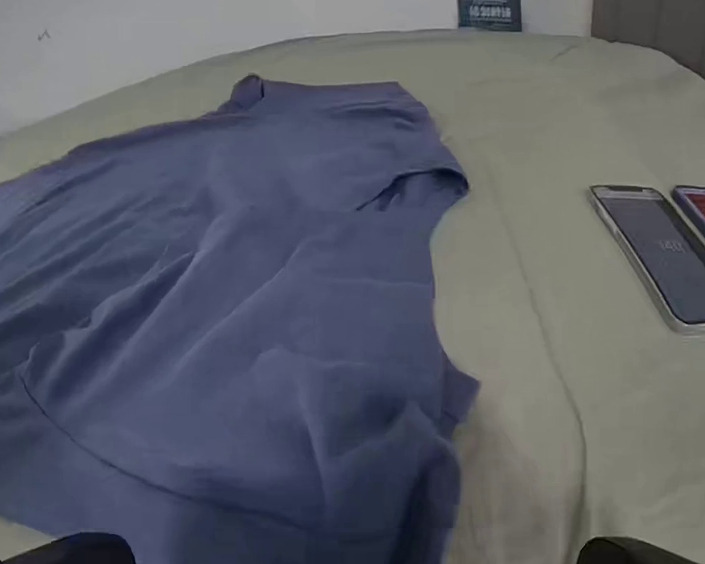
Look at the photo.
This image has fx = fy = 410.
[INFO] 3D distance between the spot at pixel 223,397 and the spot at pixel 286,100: 36 cm
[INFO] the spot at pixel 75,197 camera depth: 37 cm
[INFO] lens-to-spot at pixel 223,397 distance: 18 cm
